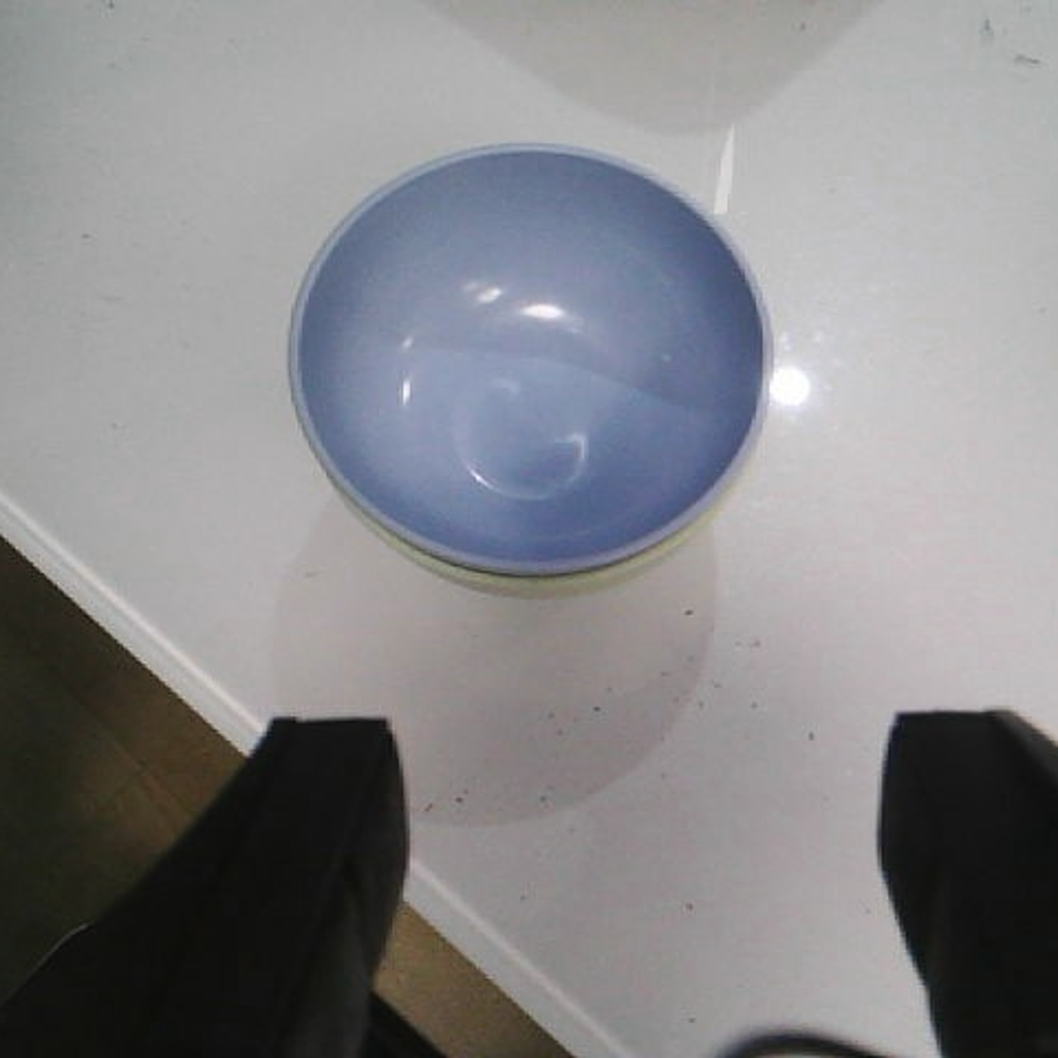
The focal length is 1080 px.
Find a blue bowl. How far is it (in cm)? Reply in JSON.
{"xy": [530, 340], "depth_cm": 36.3}
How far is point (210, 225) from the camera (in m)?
0.413
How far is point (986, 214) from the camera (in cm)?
42.3
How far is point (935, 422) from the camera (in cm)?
38.2
